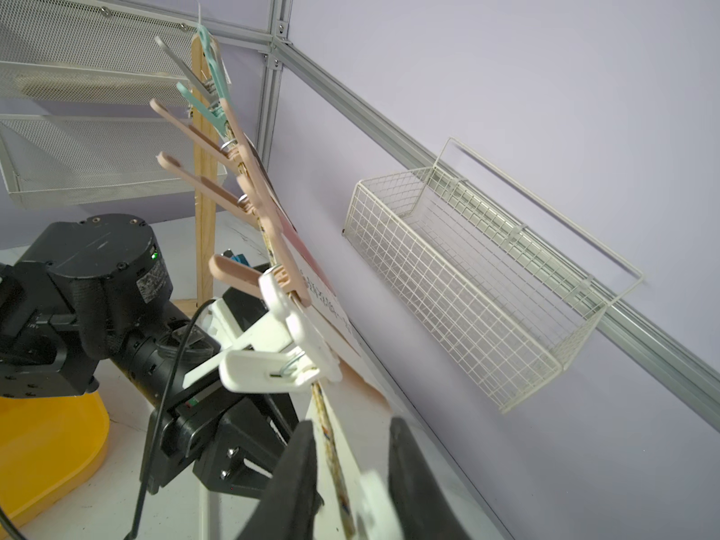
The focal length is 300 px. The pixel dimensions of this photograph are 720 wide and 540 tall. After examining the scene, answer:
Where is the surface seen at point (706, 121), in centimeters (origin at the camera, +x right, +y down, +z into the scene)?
(29.7, -11.9, 26.9)

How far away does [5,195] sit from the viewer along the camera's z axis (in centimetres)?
52.6

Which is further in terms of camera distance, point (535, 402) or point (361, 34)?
point (361, 34)

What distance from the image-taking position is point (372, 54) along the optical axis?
0.494 meters

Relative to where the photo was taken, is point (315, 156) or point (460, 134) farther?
point (315, 156)

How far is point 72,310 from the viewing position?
0.189 m

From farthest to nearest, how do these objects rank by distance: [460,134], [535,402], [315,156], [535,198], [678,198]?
[315,156] → [535,402] → [460,134] → [535,198] → [678,198]

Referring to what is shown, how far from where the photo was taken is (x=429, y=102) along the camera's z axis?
444 mm

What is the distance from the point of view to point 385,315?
63.2cm

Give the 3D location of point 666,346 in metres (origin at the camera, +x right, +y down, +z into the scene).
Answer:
(0.307, 0.072, 0.318)

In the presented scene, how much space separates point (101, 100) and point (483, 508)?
872mm

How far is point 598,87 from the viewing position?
1.019 feet

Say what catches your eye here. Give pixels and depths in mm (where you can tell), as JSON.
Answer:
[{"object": "white peg", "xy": [377, 497], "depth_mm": 71}, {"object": "string", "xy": [329, 435]}]

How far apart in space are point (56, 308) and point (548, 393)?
1.767 ft

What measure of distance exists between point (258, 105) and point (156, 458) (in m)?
0.746

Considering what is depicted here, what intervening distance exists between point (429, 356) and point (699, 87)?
1.498 ft

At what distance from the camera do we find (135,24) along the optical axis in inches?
18.79

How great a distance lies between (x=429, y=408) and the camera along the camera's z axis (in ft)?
2.012
